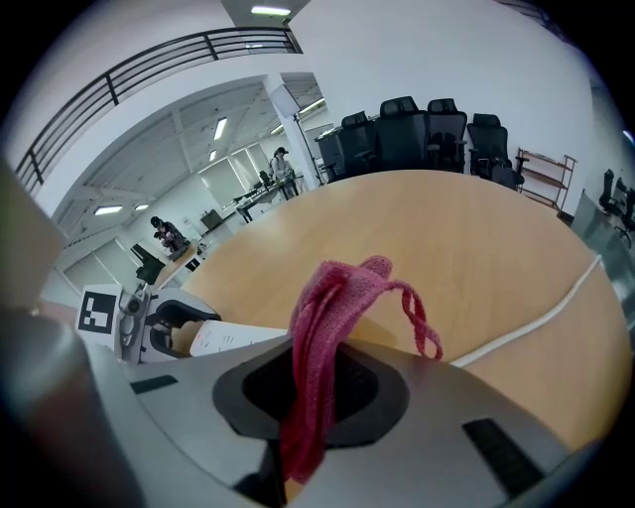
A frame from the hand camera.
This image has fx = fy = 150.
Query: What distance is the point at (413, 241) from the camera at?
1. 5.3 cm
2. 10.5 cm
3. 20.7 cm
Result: 3. 20.7 cm
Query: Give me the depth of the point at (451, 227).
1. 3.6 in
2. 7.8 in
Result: 2. 7.8 in
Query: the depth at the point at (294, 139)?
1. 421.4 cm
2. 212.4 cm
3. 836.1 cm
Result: 2. 212.4 cm
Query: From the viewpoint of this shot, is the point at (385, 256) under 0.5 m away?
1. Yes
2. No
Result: 1. Yes
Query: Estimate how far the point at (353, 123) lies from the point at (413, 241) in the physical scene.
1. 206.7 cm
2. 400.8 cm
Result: 1. 206.7 cm
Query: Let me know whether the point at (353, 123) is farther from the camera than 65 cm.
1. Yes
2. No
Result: 1. Yes
